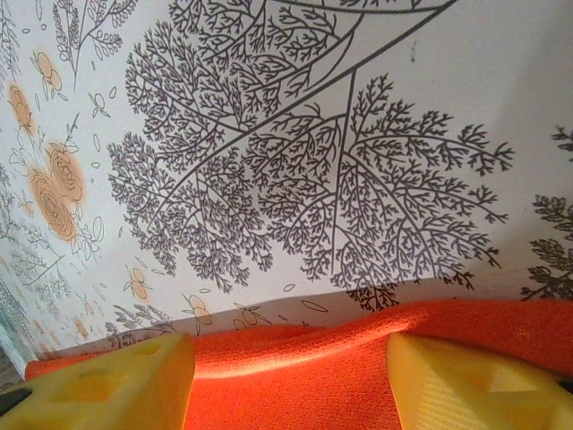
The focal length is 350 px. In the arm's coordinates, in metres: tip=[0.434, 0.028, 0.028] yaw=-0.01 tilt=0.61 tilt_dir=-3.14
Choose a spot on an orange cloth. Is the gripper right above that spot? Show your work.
Orange cloth: pixel (279, 378)
Going straight down, the gripper lands at: (323, 313)
Error right in the picture ≈ -0.015 m
Error up in the picture ≈ -0.034 m
Picture right, in the arm's axes = (cos(yaw), sin(yaw)) = (cos(-0.01), sin(-0.01)) = (1.000, -0.010)
Picture up, in the arm's axes = (-sin(yaw), cos(yaw)) = (0.010, 1.000)
Move = error right × picture right + error up × picture up = -0.015 × (1.000, -0.010) + (-0.034) × (0.010, 1.000) = (-0.015, -0.034) m
Goal = tip + move = (0.434, 0.028) + (-0.015, -0.034) = (0.419, -0.006) m
Length of the move = √((-0.015)² + (-0.034)²) = 0.037 m
Lined up (within 0.02 m)? 0.037 ≥ 0.02, so no
